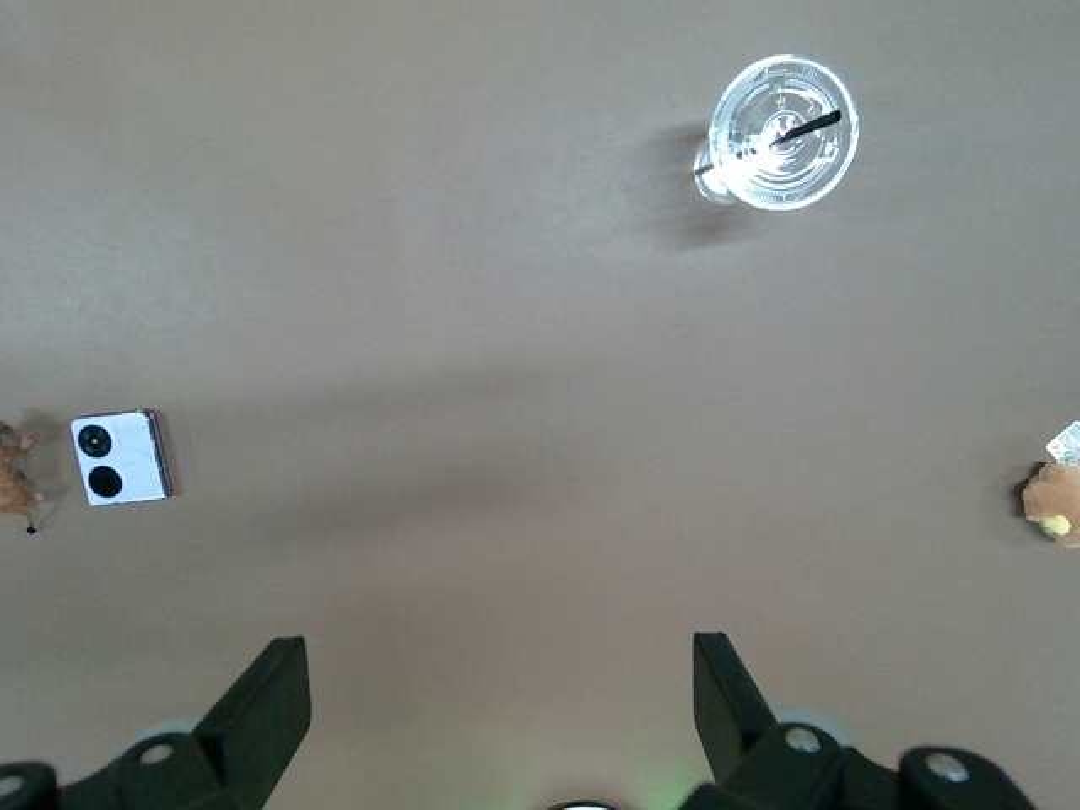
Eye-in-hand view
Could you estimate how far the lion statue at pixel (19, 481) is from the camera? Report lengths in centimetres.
61.0
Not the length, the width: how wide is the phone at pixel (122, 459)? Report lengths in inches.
3.2
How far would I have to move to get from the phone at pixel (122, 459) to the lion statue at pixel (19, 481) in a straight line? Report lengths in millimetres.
104
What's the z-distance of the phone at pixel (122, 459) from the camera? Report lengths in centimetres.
60.5
